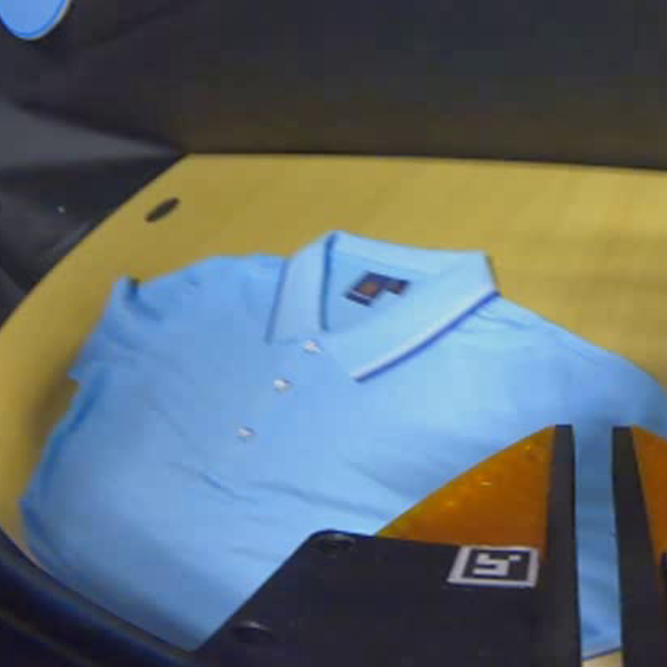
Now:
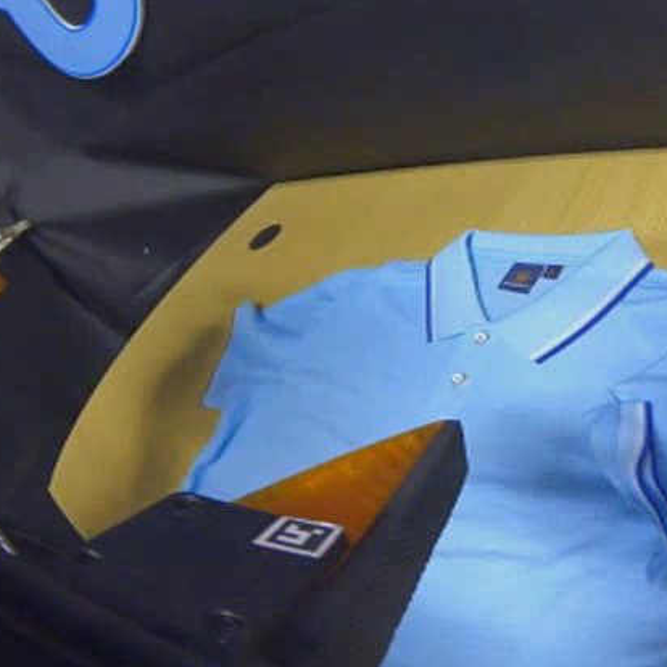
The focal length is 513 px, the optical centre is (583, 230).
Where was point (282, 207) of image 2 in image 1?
[186, 180]
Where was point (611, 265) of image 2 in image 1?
[455, 287]
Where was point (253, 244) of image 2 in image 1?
[150, 216]
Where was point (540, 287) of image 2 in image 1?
[382, 301]
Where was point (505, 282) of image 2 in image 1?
[351, 291]
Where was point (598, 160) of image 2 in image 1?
[483, 171]
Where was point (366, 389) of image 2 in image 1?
[206, 380]
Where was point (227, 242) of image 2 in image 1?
[129, 211]
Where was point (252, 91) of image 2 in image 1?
[163, 61]
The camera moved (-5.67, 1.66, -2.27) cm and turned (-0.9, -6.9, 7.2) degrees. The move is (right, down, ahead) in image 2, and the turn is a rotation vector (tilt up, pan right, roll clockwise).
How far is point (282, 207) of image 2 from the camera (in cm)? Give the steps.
Match in image 1: (186, 180)
Lens distortion: too large to triangulate
Depth ~ 60.3 cm
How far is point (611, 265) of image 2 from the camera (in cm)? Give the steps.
Match in image 1: (455, 287)
Lens distortion: too large to triangulate
Depth ~ 34.5 cm
